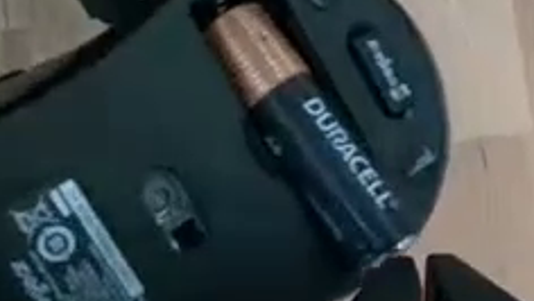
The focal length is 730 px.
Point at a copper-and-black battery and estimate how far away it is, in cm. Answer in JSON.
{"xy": [313, 143], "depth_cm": 10.4}
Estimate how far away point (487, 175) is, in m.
0.16
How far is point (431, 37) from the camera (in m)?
0.16
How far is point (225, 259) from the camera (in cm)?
10.2
